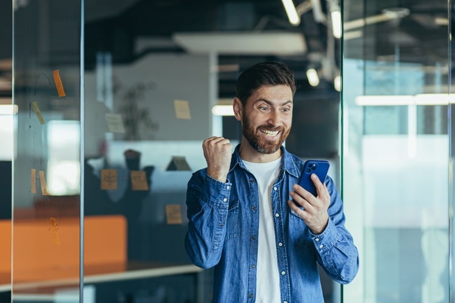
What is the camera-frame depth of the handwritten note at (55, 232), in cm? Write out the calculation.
Edges: (53, 217), (55, 243)
Physical span across the line of sight: about 9.1 cm
Apparent span = sqrt((55 - 53)^2 + (243 - 217)^2) = 26 px
Focal length: about 700 px
Depth = focal length * physical span / apparent span = 700 * 9.1 / 26 = 245.0 cm
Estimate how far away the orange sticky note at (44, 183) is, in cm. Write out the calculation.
Edges: (40, 170), (45, 195)
Physical span across the line of sight: about 9.2 cm
Apparent span = sqrt((45 - 40)^2 + (195 - 170)^2) = 25 px
Depth = focal length * physical span / apparent span = 700 * 9.2 / 25 = 257.6 cm
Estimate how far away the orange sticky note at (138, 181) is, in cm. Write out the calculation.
Edges: (139, 170), (139, 190)
Physical span across the line of sight: about 15.9 cm
Apparent span = 190 - 170 = 20 px
Depth = focal length * physical span / apparent span = 700 * 15.9 / 20 = 556.5 cm
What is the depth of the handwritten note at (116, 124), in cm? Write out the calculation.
Edges: (116, 113), (116, 133)
Physical span across the line of sight: about 16.1 cm
Apparent span = 133 - 113 = 20 px
Depth = focal length * physical span / apparent span = 700 * 16.1 / 20 = 563.5 cm
